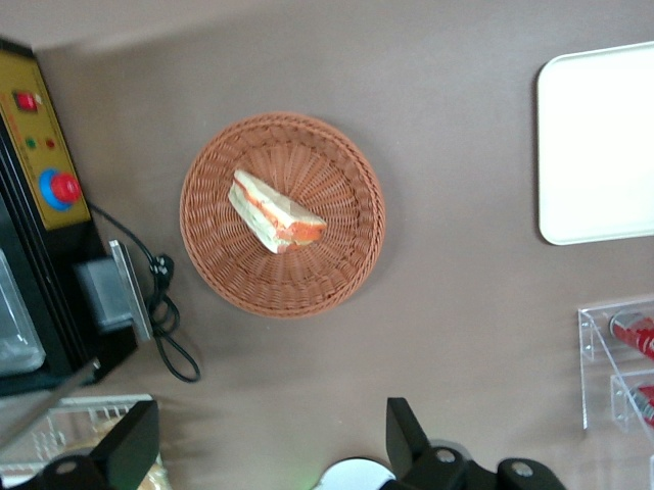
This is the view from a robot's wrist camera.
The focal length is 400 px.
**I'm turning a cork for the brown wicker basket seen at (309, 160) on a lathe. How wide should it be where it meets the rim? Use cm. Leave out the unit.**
27

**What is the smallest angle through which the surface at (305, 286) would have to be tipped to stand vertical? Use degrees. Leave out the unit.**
53

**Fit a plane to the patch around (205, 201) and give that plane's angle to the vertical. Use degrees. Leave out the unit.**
49

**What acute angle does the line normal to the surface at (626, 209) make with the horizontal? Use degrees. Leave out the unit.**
90

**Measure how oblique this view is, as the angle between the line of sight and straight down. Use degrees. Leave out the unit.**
11

